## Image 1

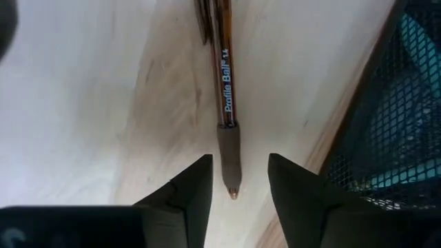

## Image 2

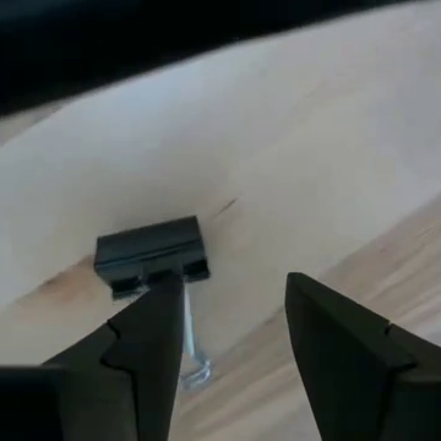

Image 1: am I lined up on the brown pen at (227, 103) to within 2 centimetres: no
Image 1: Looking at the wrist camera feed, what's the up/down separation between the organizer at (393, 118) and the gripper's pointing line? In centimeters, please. up by 1.9
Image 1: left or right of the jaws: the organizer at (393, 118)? right
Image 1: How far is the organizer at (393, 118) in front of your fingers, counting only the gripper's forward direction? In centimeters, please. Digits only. 1.6
